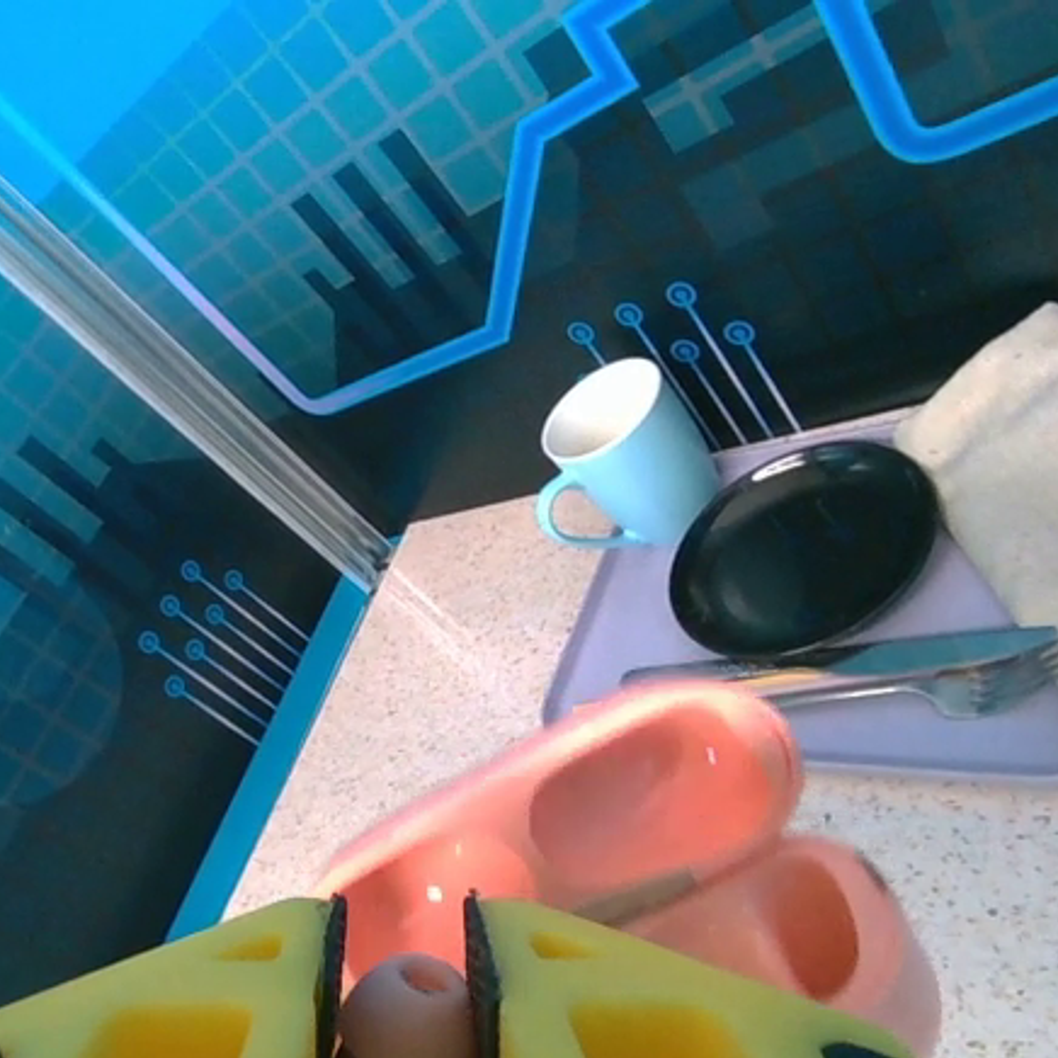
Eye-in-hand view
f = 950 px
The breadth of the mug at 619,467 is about 101 millimetres.
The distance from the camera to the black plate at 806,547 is 532 millimetres.
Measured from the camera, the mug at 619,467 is 564 millimetres away.
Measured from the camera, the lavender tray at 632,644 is 587 millimetres away.
